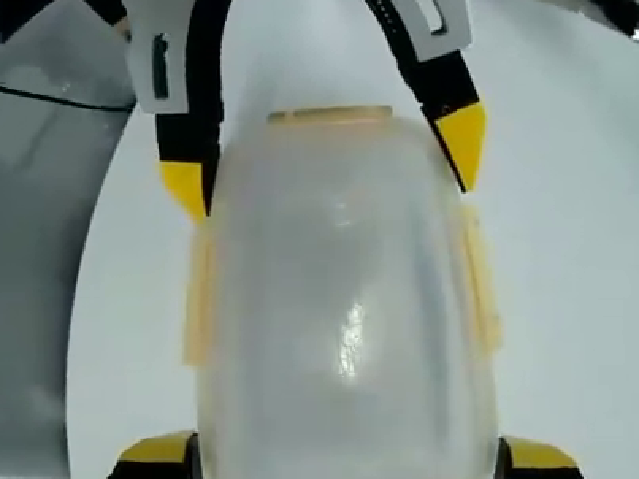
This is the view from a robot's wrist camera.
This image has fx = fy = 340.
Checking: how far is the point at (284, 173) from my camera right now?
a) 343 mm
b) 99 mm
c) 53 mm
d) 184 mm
d) 184 mm

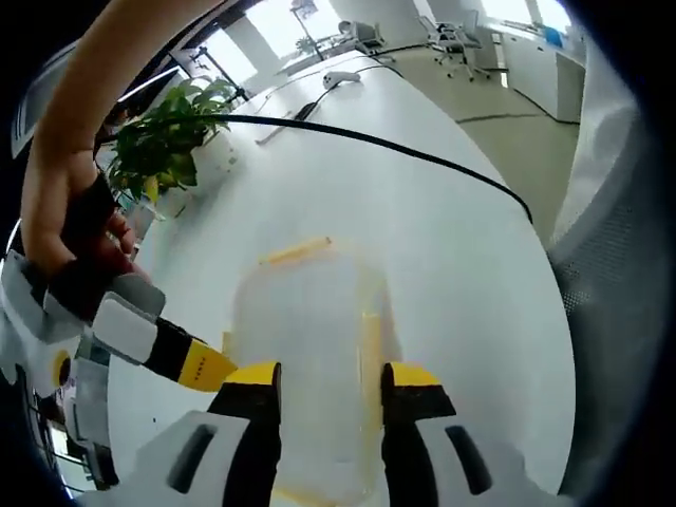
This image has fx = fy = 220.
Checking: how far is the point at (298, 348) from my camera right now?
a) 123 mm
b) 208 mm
b) 208 mm

